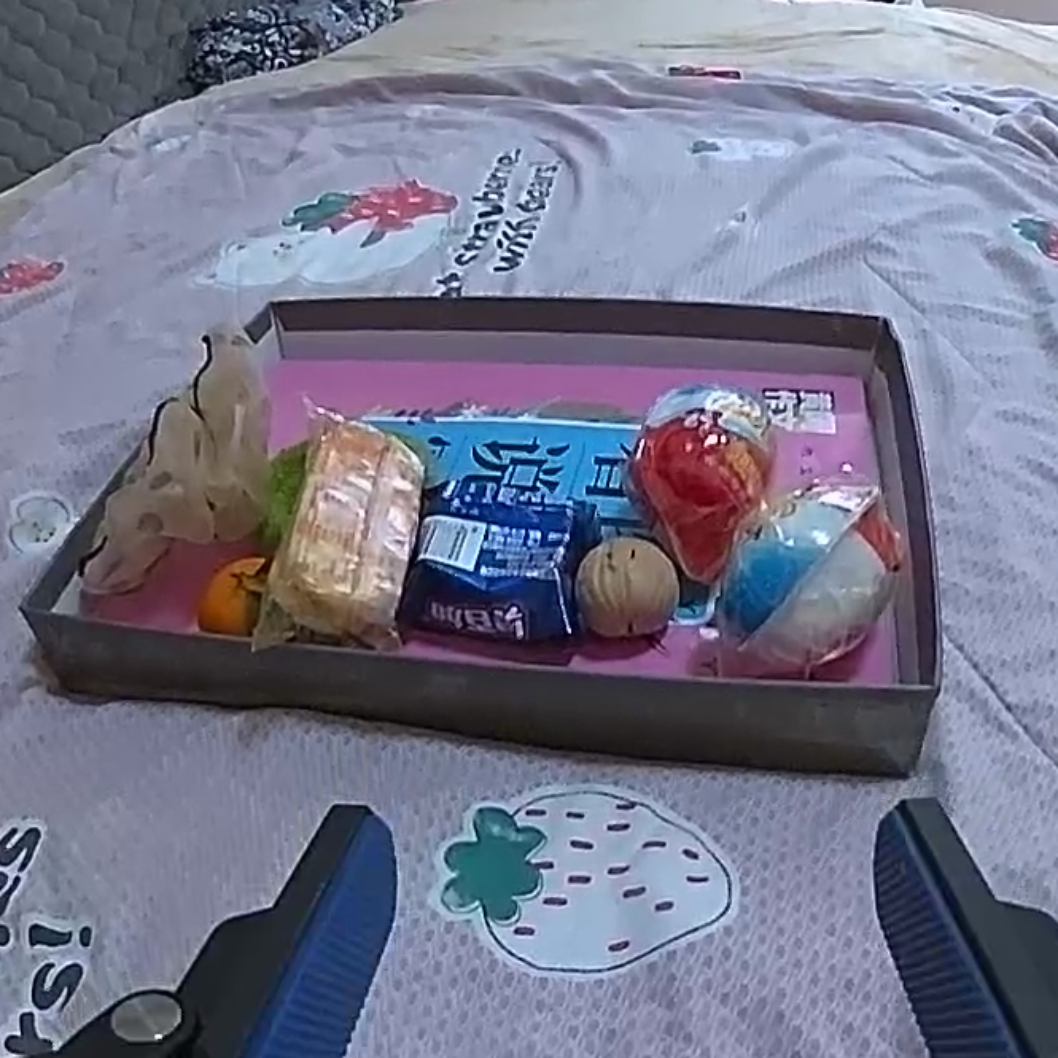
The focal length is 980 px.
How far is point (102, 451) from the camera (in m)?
0.393
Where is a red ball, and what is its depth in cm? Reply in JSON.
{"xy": [700, 476], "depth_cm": 30.8}
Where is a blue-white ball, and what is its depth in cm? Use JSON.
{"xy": [804, 579], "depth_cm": 26.5}
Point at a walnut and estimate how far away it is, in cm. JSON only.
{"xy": [629, 591], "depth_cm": 29.8}
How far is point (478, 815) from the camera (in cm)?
25.7
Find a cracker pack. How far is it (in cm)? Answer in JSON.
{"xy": [342, 532], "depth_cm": 28.1}
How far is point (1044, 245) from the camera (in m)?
0.532
